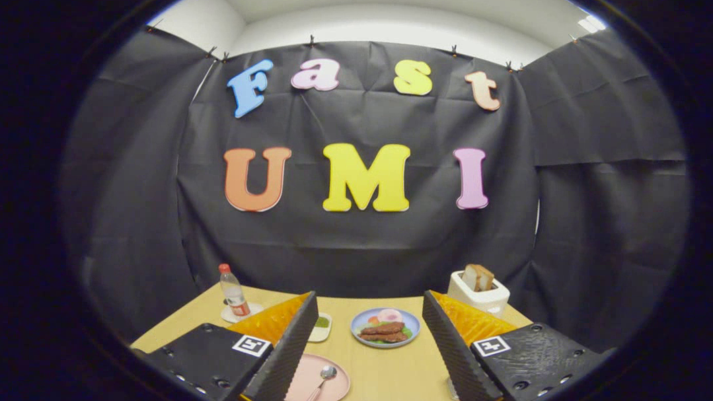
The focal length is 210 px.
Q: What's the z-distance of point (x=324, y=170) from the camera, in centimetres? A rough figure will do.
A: I'd estimate 83 cm.
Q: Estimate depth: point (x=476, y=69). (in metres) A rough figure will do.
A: Roughly 0.80 m.
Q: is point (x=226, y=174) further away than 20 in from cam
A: Yes.
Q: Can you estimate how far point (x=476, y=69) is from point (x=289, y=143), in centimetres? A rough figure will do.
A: Straight line: 108 cm.
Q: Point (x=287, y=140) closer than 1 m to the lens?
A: Yes.
